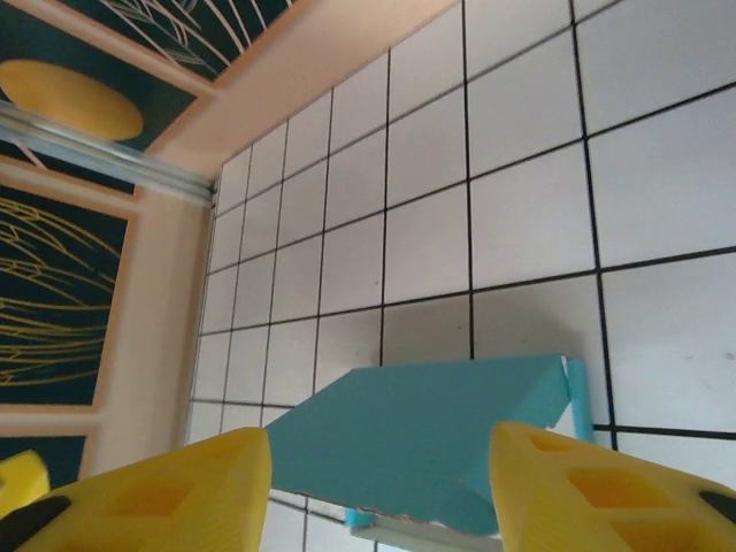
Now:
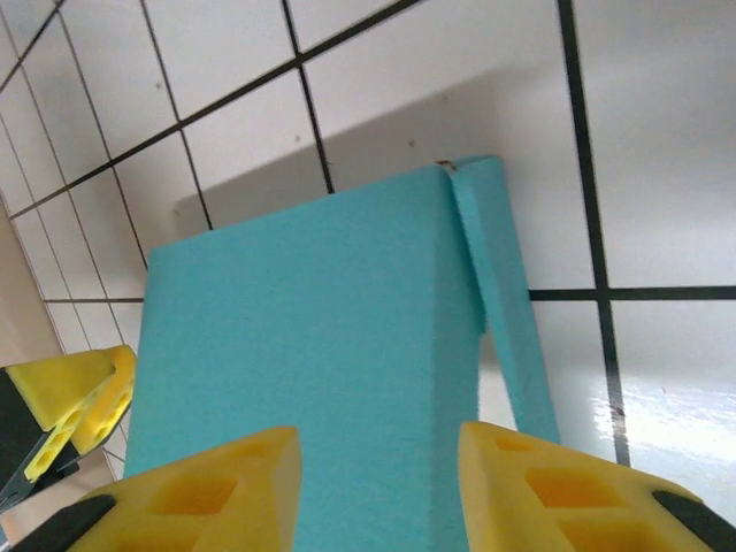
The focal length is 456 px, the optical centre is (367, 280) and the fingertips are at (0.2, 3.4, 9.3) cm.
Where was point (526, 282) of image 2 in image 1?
[591, 420]
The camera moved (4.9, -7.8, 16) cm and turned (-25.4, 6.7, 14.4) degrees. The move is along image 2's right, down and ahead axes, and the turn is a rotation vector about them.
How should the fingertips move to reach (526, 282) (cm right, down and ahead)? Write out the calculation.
Match in image 1: (591, 420)
Lens distortion: small
With the camera's turn undone = (591, 420) rotated by (25.4, -6.7, -14.4) degrees = (527, 163)
Parallax in y = 163 - 282 = -119 px
Pixels from centre = 163 - 280 = -117 px
Depth = (focal length * move down - pixels from centre * move ahead) / parallax = (456 * (-7.8) - (-117) * 16) / (-119) = (-3556.8 - (-1872)) / (-119) = -1684.8 / (-119) = 14.2 cm
Right of the camera = (x - centre x) * depth / focal length = (526 - 367) * 14.2 / 456 = 5.0 cm
Down from the camera = (y - centre y) * depth / focal length = (282 - 280) * 14.2 / 456 = 0.1 cm
Offset = (right, down, depth) - fingertips = (5.0, 0.1, 14.2) - (0.2, 3.4, 9.3) = (4.8, -3.3, 4.9) cm
Is that point where the fingertips would close? no
